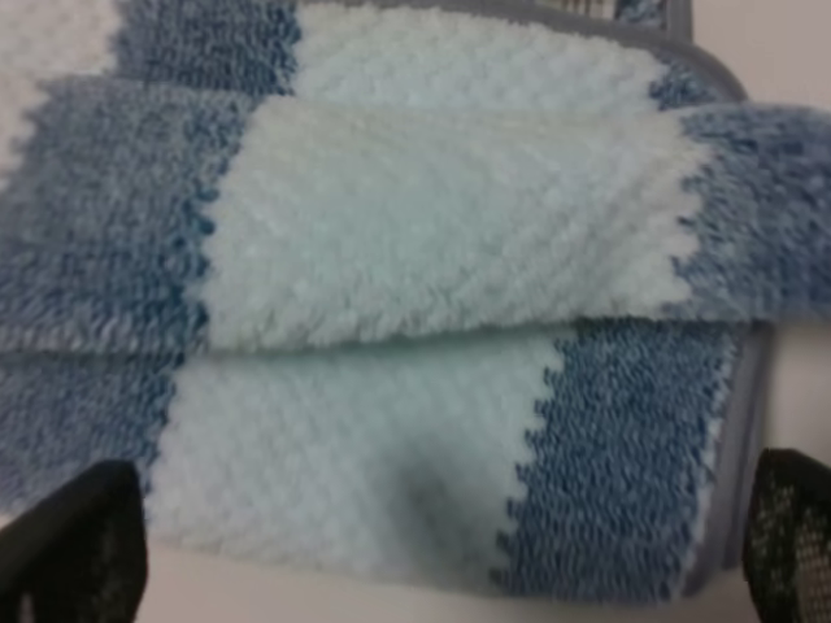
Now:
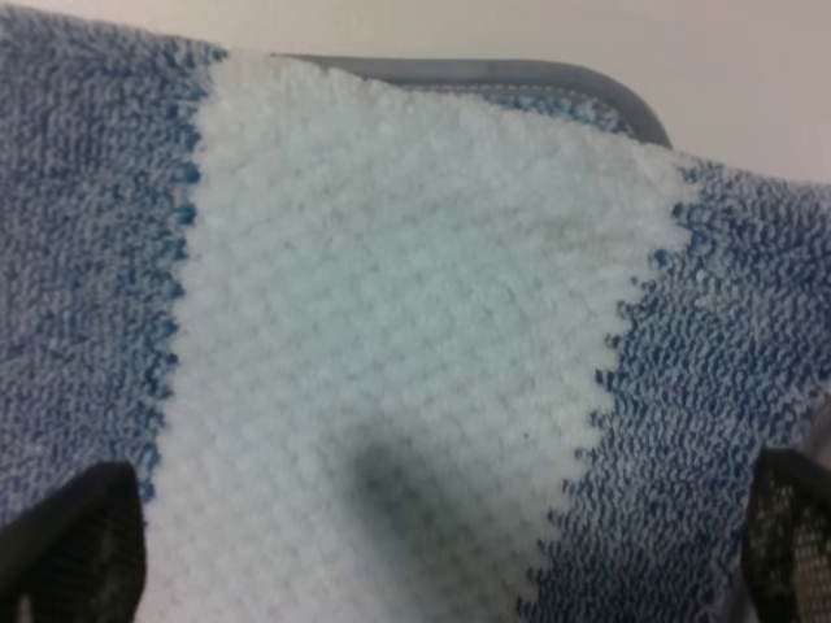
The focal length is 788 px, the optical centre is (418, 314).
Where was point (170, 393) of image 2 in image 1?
[229, 163]
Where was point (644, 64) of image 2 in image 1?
out of view
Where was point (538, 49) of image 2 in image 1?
out of view
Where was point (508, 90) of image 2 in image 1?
out of view
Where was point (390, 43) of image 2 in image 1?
out of view
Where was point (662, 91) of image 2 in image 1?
out of view
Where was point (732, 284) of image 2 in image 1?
moved
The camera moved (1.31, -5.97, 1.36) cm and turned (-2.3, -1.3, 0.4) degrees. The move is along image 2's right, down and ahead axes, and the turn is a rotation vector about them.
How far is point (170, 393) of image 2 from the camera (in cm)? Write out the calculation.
Same point in image 1: (229, 163)
Lens distortion: small
Corrected for the turn = (229, 163) rotated by (2.3, 1.3, -0.4) degrees = (245, 132)
Parallax in y = 132 − 393 = -261 px
Pixels from centre = 132 − 314 = -182 px
Depth = (focal length × move down − pixels from centre × move ahead) ÷ parallax = (788 × (-5.97) − (-182) × 1.36) ÷ (-261) = (-4704.36 − (-247.52)) ÷ (-261) = -4456.84 ÷ (-261) = 17.1 cm
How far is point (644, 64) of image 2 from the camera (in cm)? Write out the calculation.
Same point in image 1: out of view, so can't triangulate
Depth ≈ 17.8 cm
